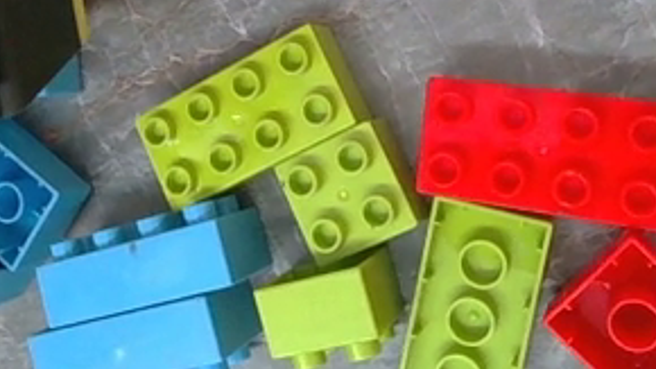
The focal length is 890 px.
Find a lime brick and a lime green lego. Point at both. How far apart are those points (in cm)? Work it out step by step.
Lime brick: at (340, 306), depth ≈ 23.3 cm
Lime green lego: at (482, 272), depth ≈ 24.1 cm
Difference in the image plane ≈ 4.0 cm
Depth difference = 24.1 − 23.3 = 0.8 cm
Total distance = √(difference in the image plane² + depth difference²) = √(4.0² + 0.8²) = 4.1 cm
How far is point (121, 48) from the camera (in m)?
0.296
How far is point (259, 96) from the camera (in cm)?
25.5
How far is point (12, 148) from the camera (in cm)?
28.5
